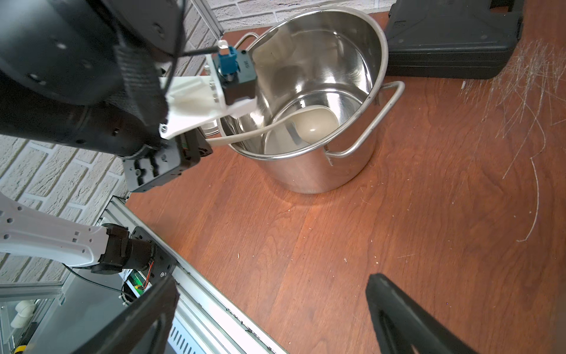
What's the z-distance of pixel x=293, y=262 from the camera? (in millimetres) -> Estimated at 355 mm.
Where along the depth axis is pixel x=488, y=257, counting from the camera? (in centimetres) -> About 25.9 cm from the camera.
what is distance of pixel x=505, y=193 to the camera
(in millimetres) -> About 275 mm.
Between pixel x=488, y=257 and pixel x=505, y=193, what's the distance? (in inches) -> The distance is about 3.5 in.
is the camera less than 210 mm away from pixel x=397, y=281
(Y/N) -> N
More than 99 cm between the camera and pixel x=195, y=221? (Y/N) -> N
